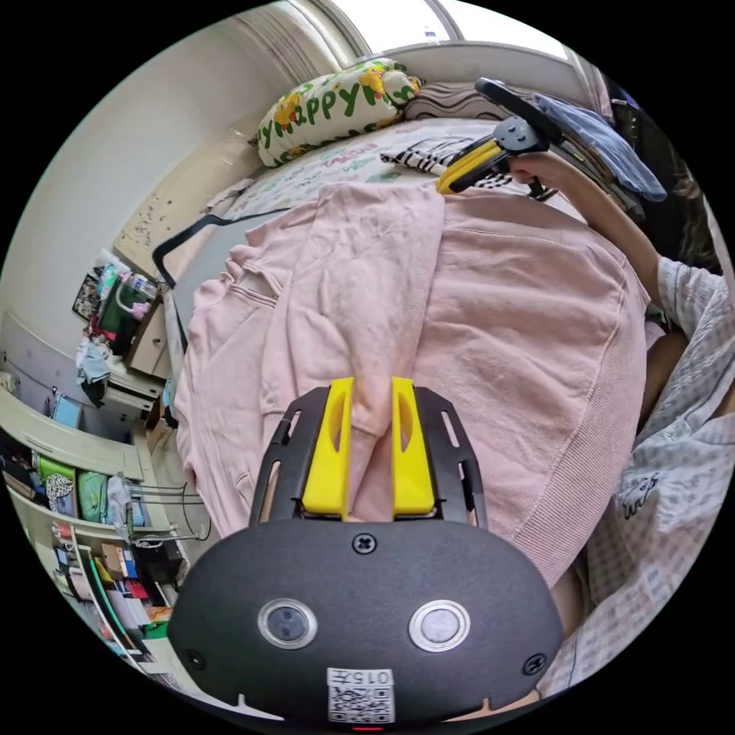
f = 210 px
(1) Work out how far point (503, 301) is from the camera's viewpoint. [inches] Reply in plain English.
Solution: Maybe 6.1 inches.
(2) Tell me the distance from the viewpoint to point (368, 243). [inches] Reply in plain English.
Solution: 9.9 inches or so.
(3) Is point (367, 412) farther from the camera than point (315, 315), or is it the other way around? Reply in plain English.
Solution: That's point (315, 315).
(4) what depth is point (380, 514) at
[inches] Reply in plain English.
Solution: Approximately 5.9 inches.
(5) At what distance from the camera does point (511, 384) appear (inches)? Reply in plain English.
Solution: The camera is 5.7 inches from point (511, 384).
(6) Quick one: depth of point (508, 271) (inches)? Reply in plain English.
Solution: 6.6 inches or so.
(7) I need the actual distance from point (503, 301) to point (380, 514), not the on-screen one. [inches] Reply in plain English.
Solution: Estimated: 7.9 inches.
